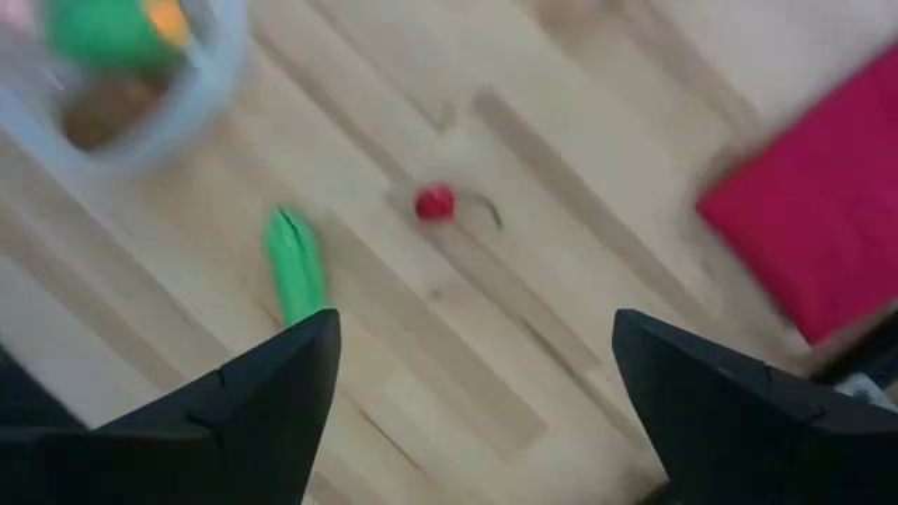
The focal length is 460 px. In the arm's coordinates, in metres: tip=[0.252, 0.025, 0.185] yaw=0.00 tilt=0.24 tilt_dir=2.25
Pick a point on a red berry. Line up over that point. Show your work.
Red berry: pixel (435, 201)
Spot straight below the gripper: (510, 224)
Gap right in the image ~ -0.047 m
Gap up in the image ~ 0.017 m
Image right, in the arm's axes = (cos(yaw), sin(yaw)) = (cos(0.00), sin(0.00)) = (1.000, 0.000)
Image up, in the arm's axes = (-sin(yaw), cos(yaw)) = (0.000, 1.000)
Move = gap right * image right + gap up * image up = -0.047 * (1.000, 0.000) + 0.017 * (0.000, 1.000) = (-0.047, 0.017) m
Goal = tip + move = (0.252, 0.025) + (-0.047, 0.017) = (0.205, 0.042) m
Length of the move = sqrt((-0.047)**2 + 0.017**2) = 0.050 m
Lined up to begin with (within 0.02 m)? 0.050 >= 0.02, so no
